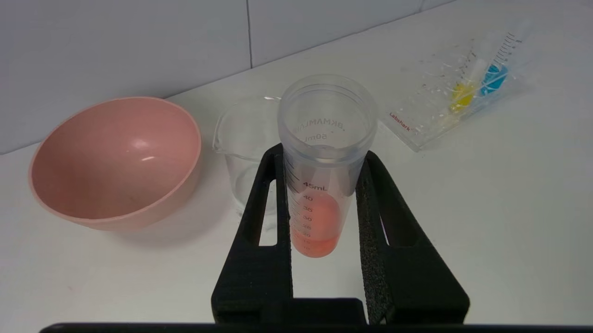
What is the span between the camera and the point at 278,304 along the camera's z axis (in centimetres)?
6.4

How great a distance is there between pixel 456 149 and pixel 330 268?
246 mm

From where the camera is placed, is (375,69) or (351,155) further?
(375,69)

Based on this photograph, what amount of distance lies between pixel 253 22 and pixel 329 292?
0.364m

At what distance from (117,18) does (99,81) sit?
0.268 feet

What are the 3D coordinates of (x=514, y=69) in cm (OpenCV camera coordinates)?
(38.7, -16.6, 51.7)

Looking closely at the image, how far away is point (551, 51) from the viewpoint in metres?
0.558

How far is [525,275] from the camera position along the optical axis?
12.24 inches

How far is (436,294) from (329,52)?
50.2cm

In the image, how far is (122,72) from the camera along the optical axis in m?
0.369

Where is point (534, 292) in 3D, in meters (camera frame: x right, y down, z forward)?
(0.246, 0.130, 0.302)

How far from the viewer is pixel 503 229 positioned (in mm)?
341

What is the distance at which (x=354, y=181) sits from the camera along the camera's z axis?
0.116m

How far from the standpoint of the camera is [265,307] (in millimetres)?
64

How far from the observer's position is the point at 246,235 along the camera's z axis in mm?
84

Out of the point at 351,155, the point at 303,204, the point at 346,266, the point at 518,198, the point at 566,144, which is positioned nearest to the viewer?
the point at 351,155

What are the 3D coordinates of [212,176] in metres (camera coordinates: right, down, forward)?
(-0.098, 0.015, 0.361)

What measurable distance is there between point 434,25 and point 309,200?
2.011ft

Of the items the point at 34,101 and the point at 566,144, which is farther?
the point at 566,144

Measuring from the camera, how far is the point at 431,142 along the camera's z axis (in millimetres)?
411

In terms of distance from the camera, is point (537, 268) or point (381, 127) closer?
point (537, 268)

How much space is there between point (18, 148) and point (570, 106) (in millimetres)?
787

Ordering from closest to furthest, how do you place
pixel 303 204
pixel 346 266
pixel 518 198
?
pixel 303 204 → pixel 346 266 → pixel 518 198
